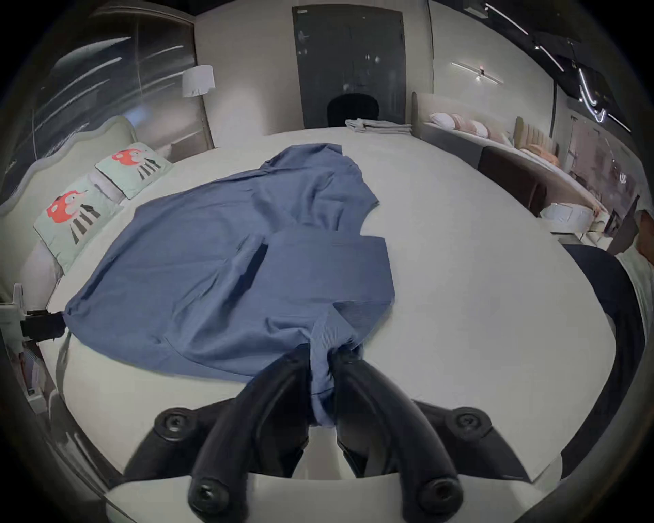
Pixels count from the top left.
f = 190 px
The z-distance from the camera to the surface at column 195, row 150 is six feet.
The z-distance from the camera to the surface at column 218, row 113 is six feet.
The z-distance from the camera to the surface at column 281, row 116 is seven feet.
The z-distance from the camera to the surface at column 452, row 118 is five feet.
